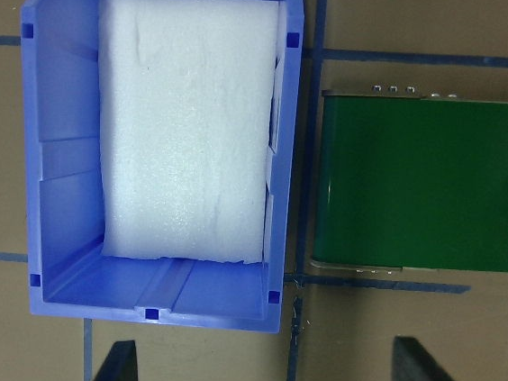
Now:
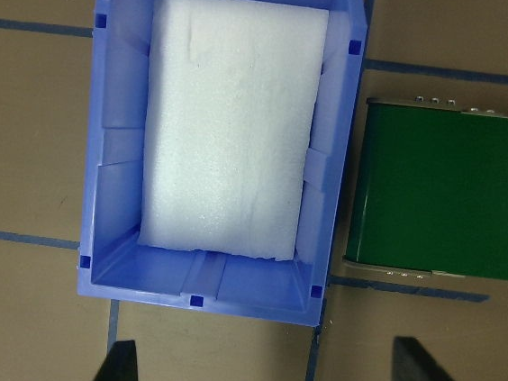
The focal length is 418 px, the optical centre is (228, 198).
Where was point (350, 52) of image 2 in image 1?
[288, 45]
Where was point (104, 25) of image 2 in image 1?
[31, 35]
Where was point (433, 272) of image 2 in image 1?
[404, 268]
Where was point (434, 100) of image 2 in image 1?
[392, 88]
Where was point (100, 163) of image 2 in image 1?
[41, 178]
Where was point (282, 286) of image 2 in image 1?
[246, 292]
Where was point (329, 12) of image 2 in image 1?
[278, 3]
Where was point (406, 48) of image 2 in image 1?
[365, 34]
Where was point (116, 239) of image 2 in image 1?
[74, 253]
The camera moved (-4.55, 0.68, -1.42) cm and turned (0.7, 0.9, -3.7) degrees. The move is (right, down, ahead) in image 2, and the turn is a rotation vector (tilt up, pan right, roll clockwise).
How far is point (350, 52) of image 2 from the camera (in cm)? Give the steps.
Match in image 1: (288, 45)
Lens distortion: small
Corrected for the turn = (288, 45) rotated by (-0.7, -0.9, 3.7) degrees = (291, 55)
Shift in x = 291 - 350 = -59 px
Pixels from centre = 291 - 228 = 63 px
Depth = (focal length * move right - pixels from centre * move ahead) / shift = (418 * (-4.55) - 63 * (-1.42)) / (-59) = (-1901.9 - (-89.46)) / (-59) = -1812.44 / (-59) = 30.7 cm
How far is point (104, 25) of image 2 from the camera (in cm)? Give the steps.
Match in image 1: (31, 35)
Lens distortion: small
Corrected for the turn = (31, 35) rotated by (-0.7, -0.9, 3.7) degrees = (35, 27)
Shift in x = 35 - 104 = -69 px
Pixels from centre = 35 - 228 = -193 px
Depth = (focal length * move right - pixels from centre * move ahead) / shift = (418 * (-4.55) - (-193) * (-1.42)) / (-69) = (-1901.9 - 274.06) / (-69) = -2175.96 / (-69) = 31.5 cm
